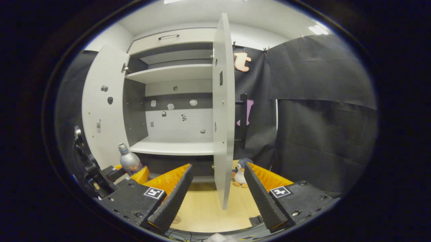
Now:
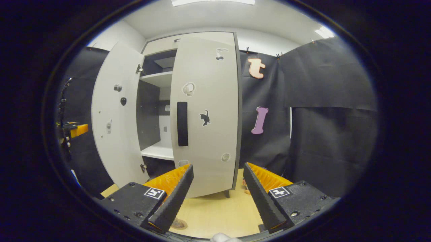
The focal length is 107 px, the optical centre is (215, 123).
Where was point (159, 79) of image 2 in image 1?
[145, 76]
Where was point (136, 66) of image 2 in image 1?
[122, 65]
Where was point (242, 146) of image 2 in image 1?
hidden
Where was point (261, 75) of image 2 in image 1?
[247, 68]
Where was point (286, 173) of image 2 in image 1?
[274, 165]
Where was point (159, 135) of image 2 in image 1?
[146, 131]
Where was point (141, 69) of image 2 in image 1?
[126, 68]
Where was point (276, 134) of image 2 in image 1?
[262, 125]
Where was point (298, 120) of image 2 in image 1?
[284, 112]
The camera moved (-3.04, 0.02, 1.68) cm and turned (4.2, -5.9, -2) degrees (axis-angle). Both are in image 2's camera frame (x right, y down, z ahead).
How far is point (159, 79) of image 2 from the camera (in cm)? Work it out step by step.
In image 1: (145, 76)
Lens distortion: too large to triangulate
Estimated depth ≈ 48.9 cm
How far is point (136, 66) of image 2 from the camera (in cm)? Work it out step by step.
In image 1: (122, 65)
Lens distortion: too large to triangulate
Estimated depth ≈ 34.8 cm
